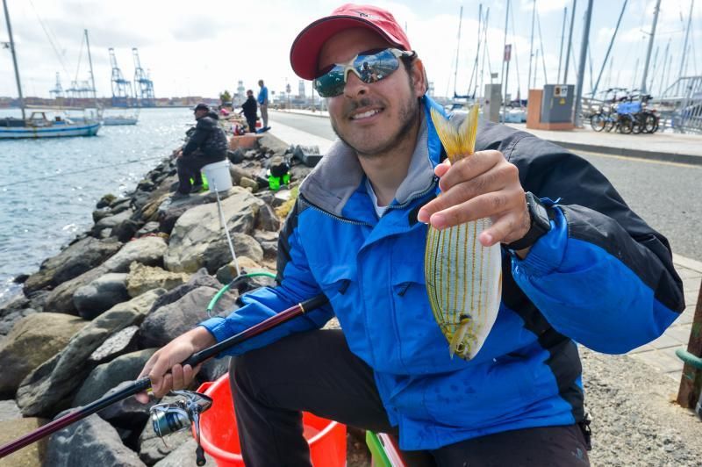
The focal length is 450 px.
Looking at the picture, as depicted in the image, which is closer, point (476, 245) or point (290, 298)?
point (476, 245)

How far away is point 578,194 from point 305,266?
4.38ft

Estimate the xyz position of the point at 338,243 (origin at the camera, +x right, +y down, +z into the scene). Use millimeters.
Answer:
(-59, 47, 2092)

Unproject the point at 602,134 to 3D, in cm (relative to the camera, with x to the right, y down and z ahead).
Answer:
(847, -332, 1515)

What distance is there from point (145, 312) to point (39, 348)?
1510 mm

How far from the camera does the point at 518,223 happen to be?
46.4 inches

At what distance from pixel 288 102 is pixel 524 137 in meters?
63.2

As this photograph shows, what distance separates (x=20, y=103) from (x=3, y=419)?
50548 millimetres

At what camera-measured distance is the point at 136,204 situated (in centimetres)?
1388

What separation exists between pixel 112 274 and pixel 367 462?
5.16 metres

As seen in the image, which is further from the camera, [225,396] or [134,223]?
[134,223]

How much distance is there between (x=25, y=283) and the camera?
29.9ft

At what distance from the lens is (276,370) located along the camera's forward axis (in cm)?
215

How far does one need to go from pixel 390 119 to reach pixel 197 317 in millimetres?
2663

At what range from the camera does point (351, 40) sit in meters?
2.23

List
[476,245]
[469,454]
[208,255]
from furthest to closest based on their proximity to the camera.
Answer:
1. [208,255]
2. [469,454]
3. [476,245]

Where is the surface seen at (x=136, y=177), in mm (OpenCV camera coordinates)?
(-10673, -2772, 22375)

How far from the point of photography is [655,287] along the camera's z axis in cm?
138

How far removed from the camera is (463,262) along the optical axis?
3.94ft

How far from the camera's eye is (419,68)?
2.27m

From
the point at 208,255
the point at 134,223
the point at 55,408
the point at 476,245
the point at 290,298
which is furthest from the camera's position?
the point at 134,223

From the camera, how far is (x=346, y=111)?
2.18 metres
